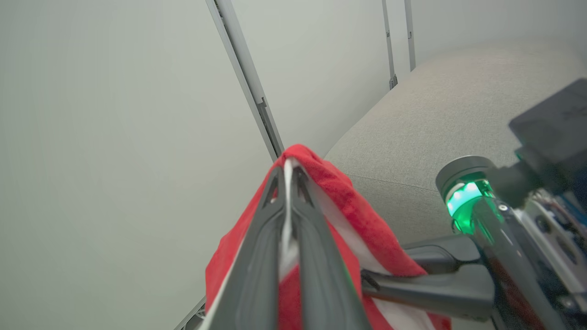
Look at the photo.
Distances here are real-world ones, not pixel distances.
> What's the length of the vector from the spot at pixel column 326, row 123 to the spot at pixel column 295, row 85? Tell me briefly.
Estimated: 254 mm.
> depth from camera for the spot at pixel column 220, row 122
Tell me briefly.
Maybe 653 mm.
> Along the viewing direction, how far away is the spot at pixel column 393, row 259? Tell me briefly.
106 mm, roughly.
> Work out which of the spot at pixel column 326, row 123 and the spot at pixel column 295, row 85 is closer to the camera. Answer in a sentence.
It looks like the spot at pixel column 295, row 85 is nearer.
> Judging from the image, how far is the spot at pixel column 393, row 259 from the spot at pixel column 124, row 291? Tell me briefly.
Just about 670 mm.
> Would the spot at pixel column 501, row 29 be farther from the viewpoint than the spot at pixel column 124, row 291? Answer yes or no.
Yes
